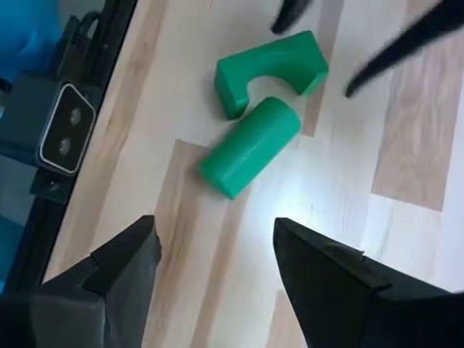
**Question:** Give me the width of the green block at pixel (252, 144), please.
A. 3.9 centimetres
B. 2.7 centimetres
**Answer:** B

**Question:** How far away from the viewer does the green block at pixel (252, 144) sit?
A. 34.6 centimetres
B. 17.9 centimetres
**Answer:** B

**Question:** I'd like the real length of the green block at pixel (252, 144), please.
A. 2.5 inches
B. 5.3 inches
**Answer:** A

